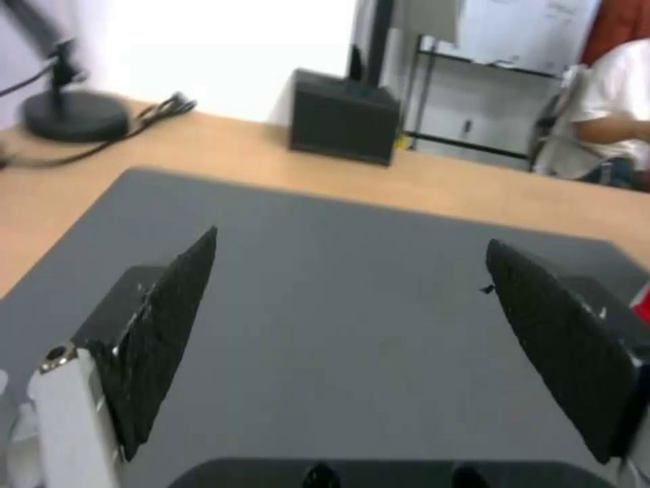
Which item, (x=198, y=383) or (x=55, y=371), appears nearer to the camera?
(x=55, y=371)

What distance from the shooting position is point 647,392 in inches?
2.74

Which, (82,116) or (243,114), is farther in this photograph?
(243,114)

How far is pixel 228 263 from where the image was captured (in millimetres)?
345

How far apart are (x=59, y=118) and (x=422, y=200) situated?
1.866ft

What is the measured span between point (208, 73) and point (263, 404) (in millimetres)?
580

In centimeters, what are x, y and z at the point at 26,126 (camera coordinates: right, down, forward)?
(-43.6, -13.1, 47.5)

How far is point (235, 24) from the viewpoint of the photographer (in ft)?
2.080

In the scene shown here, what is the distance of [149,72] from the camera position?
0.653 meters

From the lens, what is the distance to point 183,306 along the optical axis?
0.322 feet

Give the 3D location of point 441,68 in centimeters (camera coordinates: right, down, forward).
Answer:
(99.3, -113.2, 277.5)

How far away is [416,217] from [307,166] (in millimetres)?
197

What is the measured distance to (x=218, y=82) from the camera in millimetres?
670

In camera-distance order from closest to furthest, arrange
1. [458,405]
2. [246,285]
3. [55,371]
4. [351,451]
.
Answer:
[55,371] → [351,451] → [458,405] → [246,285]

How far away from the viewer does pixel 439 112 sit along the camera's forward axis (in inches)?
115.58

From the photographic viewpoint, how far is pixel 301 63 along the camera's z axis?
0.670 metres

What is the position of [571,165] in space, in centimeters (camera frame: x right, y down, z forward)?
(137.4, -33.8, 180.7)

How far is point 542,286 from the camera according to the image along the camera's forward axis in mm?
93

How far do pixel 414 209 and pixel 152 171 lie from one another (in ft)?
1.291

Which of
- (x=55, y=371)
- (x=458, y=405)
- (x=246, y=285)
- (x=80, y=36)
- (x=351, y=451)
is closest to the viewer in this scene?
(x=55, y=371)

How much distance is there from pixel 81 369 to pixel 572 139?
2267 millimetres

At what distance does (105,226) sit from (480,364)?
39.8 centimetres

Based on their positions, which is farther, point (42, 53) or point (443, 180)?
point (443, 180)
